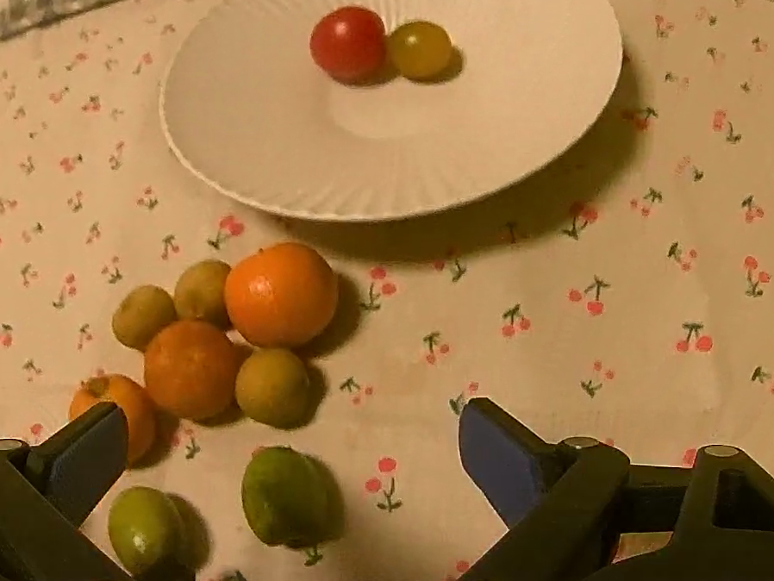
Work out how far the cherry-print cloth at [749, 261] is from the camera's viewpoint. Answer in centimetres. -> 20.7
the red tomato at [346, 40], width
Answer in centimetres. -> 3.7
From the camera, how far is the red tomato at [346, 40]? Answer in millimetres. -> 298
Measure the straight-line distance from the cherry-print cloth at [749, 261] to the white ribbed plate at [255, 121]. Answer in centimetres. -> 22.6
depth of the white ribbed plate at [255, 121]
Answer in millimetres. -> 297
